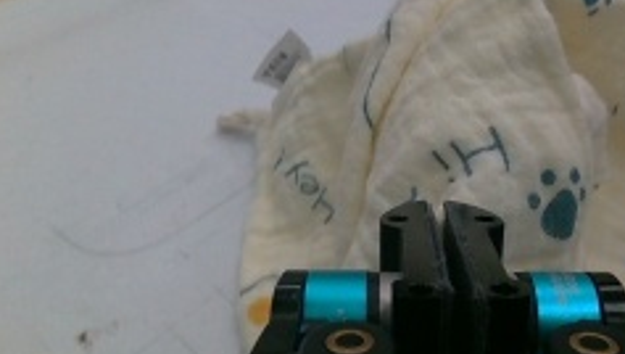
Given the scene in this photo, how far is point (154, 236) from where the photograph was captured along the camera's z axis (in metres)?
0.219

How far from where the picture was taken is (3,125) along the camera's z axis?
0.276 metres

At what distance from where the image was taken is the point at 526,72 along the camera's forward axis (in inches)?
5.92

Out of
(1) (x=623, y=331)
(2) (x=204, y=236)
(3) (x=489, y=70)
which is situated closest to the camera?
(1) (x=623, y=331)

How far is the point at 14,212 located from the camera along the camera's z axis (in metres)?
0.234

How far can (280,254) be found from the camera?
7.97 inches

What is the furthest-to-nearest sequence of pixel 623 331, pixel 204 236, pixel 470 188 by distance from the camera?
pixel 204 236, pixel 470 188, pixel 623 331

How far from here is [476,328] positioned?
0.247 feet

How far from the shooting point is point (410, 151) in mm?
139

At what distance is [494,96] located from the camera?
144 mm

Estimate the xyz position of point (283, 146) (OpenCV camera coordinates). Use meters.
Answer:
(-0.010, -0.011, 0.215)

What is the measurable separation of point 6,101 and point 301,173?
16.6cm

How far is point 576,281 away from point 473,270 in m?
0.016

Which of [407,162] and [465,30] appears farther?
[465,30]

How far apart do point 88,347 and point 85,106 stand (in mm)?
133

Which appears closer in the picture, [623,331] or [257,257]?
[623,331]

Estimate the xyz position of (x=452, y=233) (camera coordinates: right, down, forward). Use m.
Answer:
(0.024, 0.010, 0.095)

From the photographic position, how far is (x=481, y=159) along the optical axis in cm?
12.9

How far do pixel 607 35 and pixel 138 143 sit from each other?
0.190 m

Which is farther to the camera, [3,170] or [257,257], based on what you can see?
[3,170]

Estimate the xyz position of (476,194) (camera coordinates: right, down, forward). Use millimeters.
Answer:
(38, 4, 129)

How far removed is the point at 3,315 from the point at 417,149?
0.150 meters

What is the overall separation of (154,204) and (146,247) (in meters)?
0.022
